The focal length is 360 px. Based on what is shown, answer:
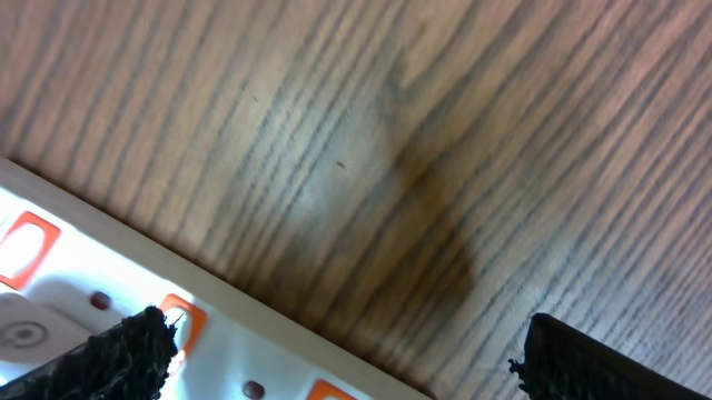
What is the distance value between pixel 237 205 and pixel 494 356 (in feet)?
0.336

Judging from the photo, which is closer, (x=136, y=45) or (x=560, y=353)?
(x=560, y=353)

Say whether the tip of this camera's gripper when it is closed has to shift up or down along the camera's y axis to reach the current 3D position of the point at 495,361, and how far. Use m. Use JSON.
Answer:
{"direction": "down", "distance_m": 0.021}

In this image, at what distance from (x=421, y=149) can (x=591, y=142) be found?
2.05 inches

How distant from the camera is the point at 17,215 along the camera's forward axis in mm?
114

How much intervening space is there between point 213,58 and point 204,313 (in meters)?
0.084

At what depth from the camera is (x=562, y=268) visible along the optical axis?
116mm

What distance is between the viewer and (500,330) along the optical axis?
0.396ft

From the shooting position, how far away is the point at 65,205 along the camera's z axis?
123mm

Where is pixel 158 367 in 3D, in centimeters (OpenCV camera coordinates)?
(-4.8, 4.2, 8.8)

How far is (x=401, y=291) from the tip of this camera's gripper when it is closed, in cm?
3.3

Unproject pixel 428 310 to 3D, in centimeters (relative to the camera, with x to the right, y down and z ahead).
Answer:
(2.6, 3.8, 12.2)

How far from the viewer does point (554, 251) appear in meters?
0.116

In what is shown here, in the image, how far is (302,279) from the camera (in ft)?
0.414

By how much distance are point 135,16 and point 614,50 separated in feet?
0.512

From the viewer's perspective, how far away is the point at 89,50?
0.127 metres

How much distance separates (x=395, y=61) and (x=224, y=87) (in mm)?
58

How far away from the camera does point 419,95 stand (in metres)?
0.115

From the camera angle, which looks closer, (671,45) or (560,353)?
(560,353)

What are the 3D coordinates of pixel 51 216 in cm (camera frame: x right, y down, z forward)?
(-9.7, 0.6, 11.5)

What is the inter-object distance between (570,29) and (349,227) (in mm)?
92

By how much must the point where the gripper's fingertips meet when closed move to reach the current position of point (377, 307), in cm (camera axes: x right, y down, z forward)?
(0.9, 0.3, 2.9)

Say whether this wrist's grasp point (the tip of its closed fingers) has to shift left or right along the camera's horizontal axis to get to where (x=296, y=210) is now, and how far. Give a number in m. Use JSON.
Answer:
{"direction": "left", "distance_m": 0.019}

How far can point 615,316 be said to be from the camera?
0.116 m

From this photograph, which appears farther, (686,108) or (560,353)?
(686,108)
